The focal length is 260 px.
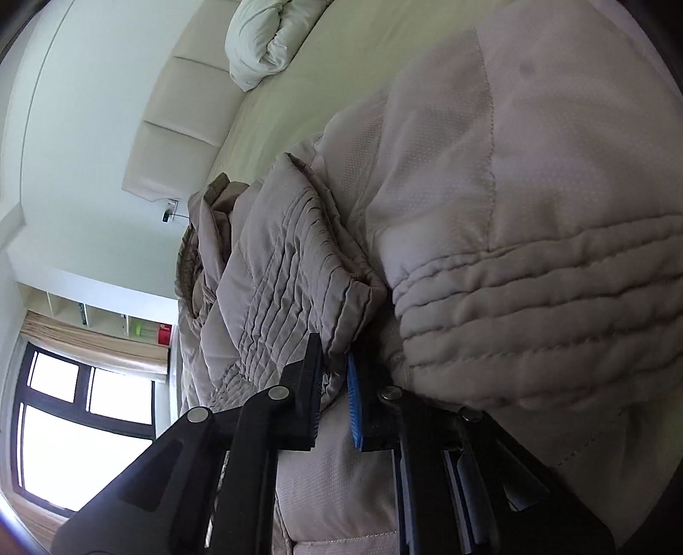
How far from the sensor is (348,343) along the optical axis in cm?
10.7

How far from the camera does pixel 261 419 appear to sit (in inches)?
2.53

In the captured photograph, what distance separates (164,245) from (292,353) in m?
2.246

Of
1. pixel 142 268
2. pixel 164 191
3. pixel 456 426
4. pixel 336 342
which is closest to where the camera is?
pixel 456 426

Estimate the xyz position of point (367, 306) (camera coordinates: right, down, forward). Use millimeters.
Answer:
(13, 12, 103)

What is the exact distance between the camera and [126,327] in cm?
188.9

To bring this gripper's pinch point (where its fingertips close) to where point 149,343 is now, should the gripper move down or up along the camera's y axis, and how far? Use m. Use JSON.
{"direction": "down", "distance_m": 0.621}

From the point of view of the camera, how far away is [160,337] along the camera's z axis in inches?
81.70

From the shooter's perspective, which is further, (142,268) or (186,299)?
(142,268)

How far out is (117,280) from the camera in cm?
155.6

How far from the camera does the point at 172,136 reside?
124.0 centimetres

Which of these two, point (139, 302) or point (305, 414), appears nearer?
point (305, 414)

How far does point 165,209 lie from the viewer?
167.7 cm

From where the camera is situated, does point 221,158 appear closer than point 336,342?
No

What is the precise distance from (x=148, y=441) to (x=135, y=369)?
2.247 ft

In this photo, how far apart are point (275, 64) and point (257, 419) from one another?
32.09 inches

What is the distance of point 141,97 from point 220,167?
98.5cm

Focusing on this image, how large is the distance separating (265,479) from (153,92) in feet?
6.076

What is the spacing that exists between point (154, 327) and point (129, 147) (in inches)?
63.58

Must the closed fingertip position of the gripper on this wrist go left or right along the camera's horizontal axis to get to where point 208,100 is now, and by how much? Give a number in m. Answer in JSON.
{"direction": "left", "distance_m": 0.730}

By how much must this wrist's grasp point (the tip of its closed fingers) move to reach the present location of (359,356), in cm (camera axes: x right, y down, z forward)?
(0.9, -0.5, -2.9)

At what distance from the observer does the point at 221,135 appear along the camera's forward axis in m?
1.329

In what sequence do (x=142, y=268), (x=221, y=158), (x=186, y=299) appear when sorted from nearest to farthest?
(x=186, y=299)
(x=221, y=158)
(x=142, y=268)

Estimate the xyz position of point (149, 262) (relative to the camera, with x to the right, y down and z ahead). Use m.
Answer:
(-1.547, -0.109, 1.819)

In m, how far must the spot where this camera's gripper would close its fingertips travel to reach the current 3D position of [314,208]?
0.073

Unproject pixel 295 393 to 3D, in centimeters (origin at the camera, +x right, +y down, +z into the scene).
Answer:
(-1.3, 3.9, 8.0)

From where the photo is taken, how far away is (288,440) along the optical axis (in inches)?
2.52
